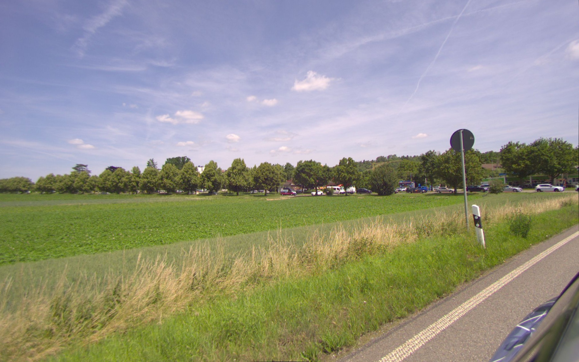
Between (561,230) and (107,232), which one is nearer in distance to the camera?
(561,230)

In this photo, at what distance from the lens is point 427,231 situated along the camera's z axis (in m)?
8.94

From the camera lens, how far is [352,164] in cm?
7308

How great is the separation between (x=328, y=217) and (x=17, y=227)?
79.6 feet

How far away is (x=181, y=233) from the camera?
61.2 ft

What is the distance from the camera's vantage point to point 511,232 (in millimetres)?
7367

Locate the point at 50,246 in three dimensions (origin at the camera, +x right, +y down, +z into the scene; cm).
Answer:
(-1154, 324, 1472)

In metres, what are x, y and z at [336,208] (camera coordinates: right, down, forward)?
(6.54, 3.76, 38.26)

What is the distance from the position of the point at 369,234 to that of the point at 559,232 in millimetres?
7643

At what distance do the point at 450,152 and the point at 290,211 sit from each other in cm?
4374

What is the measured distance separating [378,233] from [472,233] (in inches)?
324

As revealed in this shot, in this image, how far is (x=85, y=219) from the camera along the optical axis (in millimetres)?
28457

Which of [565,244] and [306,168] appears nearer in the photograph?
[565,244]

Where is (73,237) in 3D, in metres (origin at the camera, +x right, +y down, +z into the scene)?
(-12.24, 3.31, 17.24)

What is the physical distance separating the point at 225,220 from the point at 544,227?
21838 millimetres

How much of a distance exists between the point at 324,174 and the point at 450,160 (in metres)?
27.9

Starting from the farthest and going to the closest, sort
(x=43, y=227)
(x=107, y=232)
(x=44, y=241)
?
(x=43, y=227), (x=107, y=232), (x=44, y=241)

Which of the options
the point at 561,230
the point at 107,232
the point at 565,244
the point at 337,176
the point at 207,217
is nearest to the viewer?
the point at 565,244

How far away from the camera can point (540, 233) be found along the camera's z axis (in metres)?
7.62

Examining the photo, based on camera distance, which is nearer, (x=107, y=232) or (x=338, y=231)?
(x=338, y=231)

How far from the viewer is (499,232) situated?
7423 millimetres

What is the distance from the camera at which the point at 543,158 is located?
2799 inches

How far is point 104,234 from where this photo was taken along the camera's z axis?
18168 mm
